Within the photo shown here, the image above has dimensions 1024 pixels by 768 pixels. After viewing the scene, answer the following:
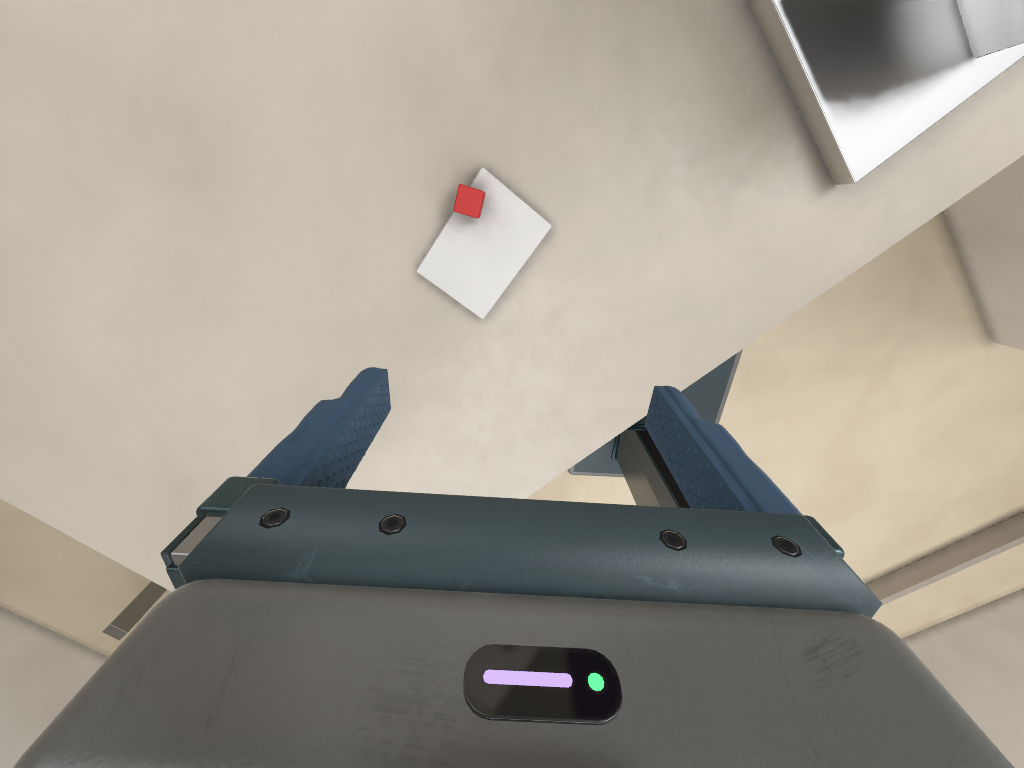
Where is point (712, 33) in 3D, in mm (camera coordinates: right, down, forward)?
(199, -347, 380)

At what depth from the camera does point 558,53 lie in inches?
15.18

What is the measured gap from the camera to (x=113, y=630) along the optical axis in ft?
4.192

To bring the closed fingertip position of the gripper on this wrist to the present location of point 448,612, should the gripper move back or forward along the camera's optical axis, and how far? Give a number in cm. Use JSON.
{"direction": "back", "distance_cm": 11.0}

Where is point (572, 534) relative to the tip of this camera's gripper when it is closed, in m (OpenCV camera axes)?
(0.007, 0.021, -0.095)

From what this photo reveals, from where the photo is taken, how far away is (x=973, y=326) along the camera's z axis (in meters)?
1.310

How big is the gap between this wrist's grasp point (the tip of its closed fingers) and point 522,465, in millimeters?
447

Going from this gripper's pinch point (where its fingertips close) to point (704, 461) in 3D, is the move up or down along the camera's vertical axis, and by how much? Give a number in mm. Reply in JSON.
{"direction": "down", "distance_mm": 18}

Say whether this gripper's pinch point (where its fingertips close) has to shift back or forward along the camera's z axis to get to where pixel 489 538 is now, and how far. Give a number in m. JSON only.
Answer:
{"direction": "back", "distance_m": 0.097}

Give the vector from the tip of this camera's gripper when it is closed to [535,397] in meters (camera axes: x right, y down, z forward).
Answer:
(0.030, 0.013, 0.382)

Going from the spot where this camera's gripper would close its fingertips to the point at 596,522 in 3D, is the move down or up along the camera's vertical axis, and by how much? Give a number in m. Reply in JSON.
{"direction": "down", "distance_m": 0.020}

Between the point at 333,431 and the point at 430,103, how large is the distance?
0.423 m

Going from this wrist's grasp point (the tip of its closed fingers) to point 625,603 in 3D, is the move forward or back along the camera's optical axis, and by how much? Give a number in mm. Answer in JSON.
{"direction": "back", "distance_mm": 106}

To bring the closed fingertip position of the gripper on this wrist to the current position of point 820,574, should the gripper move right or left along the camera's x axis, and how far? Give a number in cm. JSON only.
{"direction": "right", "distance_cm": 4.8}

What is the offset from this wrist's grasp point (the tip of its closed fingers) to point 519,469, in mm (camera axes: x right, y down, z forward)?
(8, 127, 433)

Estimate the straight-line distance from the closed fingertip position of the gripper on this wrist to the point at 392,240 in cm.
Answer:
37.3

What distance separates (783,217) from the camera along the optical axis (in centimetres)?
44.9

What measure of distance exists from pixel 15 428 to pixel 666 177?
960mm

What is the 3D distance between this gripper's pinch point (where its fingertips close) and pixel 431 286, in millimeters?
357

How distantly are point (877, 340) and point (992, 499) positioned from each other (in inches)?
41.02
